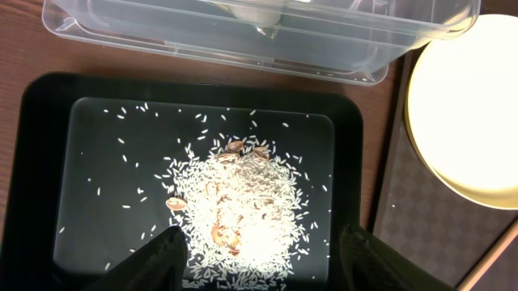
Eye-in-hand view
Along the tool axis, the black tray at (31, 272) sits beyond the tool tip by 7.4cm.
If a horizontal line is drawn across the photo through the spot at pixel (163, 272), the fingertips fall above it.
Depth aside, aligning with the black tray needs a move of 18.7cm to the left and 11.4cm down.
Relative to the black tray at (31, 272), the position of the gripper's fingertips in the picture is higher.
